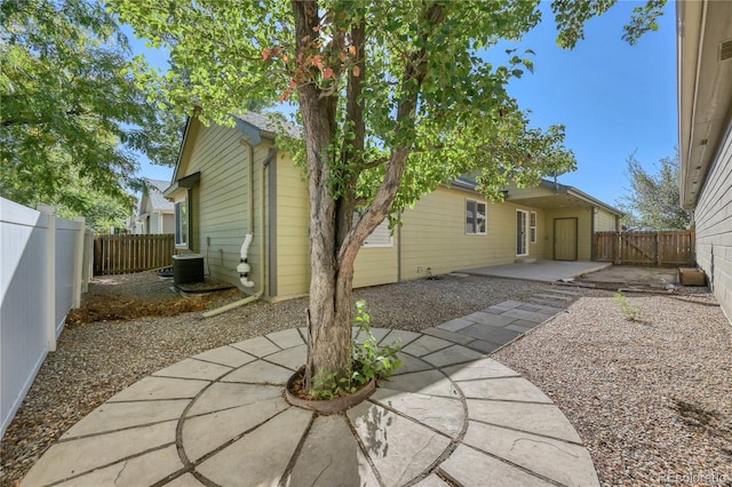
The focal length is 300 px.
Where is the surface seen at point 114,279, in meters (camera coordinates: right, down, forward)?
(-7.09, 1.02, 8.50)

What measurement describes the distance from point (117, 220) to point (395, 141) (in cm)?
2548

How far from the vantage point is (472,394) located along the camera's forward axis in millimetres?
2209

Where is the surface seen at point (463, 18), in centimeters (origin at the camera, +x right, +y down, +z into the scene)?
(52, -120, 161)

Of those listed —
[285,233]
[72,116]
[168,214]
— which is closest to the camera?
[285,233]

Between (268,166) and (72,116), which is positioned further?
(72,116)

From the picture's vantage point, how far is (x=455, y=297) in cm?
572

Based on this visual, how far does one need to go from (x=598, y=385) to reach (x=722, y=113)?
3893mm

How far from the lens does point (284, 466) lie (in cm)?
152

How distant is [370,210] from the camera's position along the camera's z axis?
2.02 metres

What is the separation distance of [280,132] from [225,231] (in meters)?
4.42

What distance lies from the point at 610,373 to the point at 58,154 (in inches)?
480

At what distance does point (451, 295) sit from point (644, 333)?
9.40 feet

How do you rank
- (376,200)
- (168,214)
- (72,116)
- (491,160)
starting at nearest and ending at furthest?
(376,200) < (491,160) < (72,116) < (168,214)

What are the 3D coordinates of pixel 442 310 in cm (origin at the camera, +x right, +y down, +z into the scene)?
(120, 106, 477)

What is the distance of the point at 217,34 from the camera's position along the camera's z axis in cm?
285

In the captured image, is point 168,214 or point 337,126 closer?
point 337,126

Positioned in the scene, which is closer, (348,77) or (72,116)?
(348,77)

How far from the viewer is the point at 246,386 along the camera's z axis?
2359 mm

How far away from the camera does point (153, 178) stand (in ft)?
62.0

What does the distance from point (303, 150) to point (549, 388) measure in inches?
117

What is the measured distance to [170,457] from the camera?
1595 millimetres

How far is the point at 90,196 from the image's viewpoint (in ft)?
46.8
